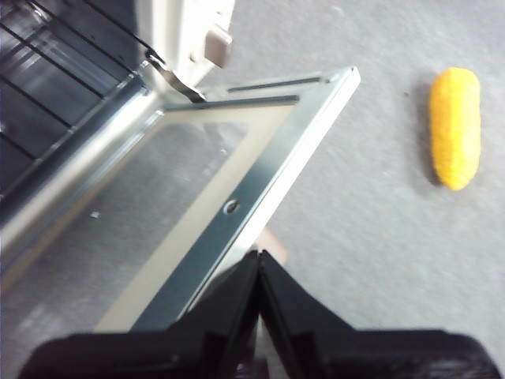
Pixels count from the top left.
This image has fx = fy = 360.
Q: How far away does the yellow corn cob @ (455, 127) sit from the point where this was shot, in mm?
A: About 347mm from the camera.
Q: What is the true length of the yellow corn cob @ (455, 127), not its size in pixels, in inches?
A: I make the yellow corn cob @ (455, 127) about 5.1in.
